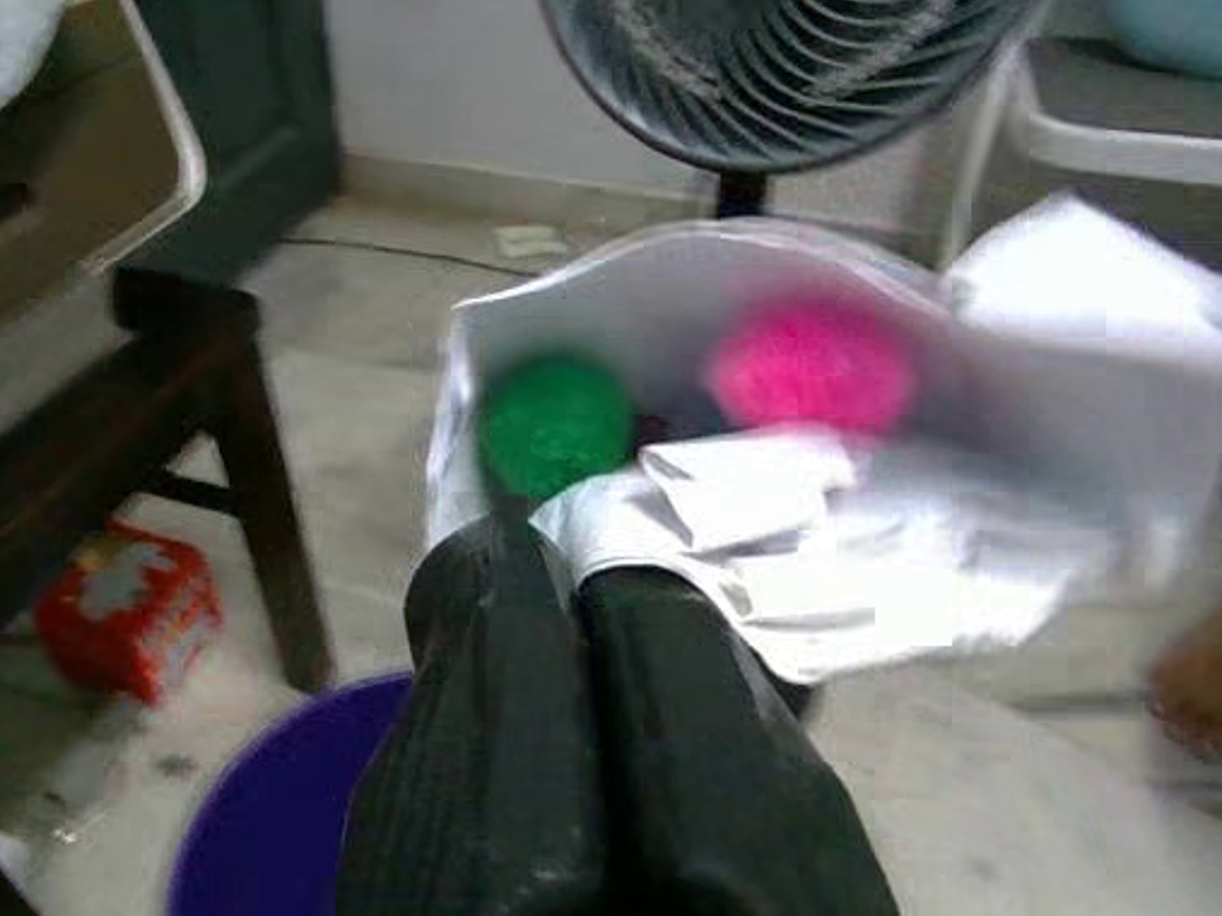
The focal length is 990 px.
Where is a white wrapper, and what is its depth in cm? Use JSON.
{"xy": [852, 471], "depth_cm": 11.8}
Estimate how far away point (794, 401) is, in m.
0.124
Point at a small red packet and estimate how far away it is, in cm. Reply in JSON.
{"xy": [121, 608], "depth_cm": 90.3}
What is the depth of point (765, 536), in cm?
10.7
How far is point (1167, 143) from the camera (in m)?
0.919
